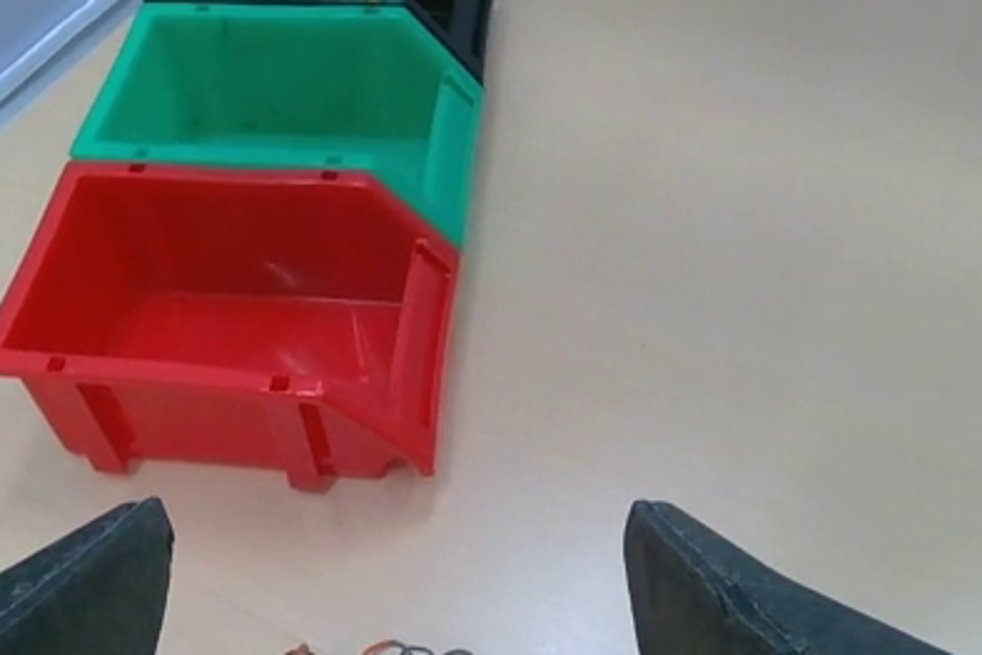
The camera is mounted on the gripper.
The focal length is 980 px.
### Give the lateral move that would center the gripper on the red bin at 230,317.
9.3 centimetres left.

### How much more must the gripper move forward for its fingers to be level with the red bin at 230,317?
25.9 centimetres.

